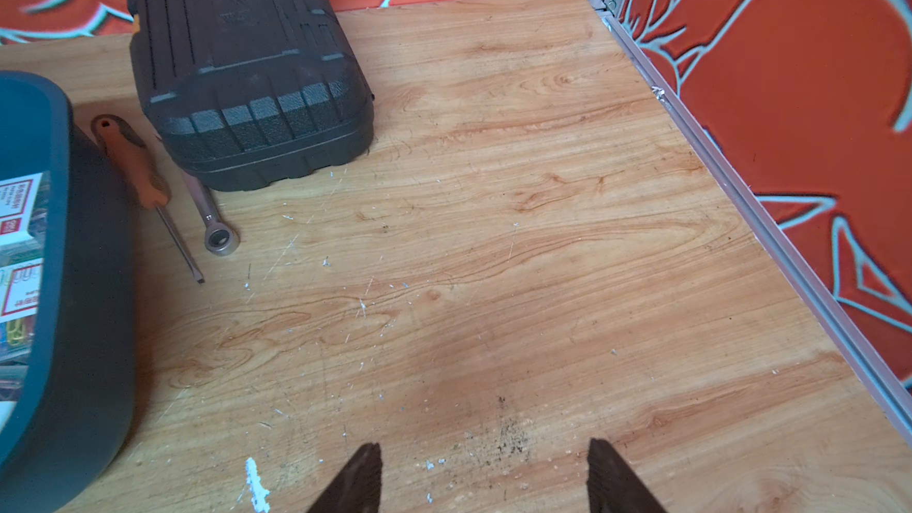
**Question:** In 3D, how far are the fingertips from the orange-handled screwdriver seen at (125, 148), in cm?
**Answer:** Approximately 33.7cm.

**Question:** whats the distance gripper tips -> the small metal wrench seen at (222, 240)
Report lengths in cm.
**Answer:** 25.2cm.

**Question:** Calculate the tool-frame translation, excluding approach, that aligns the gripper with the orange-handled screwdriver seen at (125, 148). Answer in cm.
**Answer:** Left 26.8cm and up 4.4cm.

